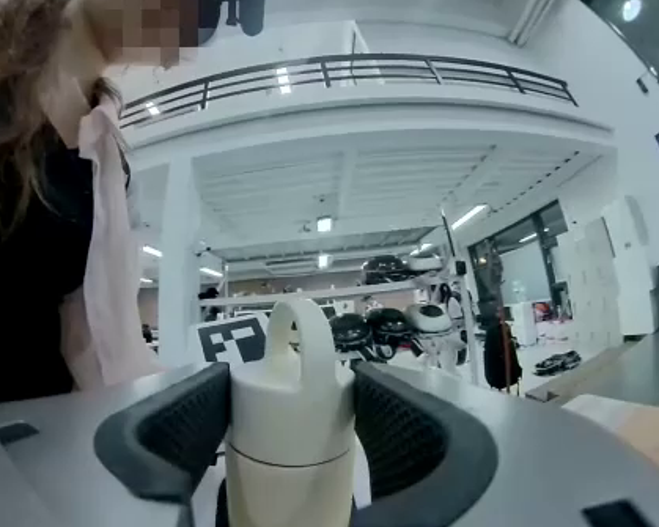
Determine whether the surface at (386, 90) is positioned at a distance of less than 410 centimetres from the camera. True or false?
true
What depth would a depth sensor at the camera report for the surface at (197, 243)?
164 centimetres
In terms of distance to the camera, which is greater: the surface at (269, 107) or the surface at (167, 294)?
the surface at (269, 107)
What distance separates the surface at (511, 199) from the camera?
422 centimetres
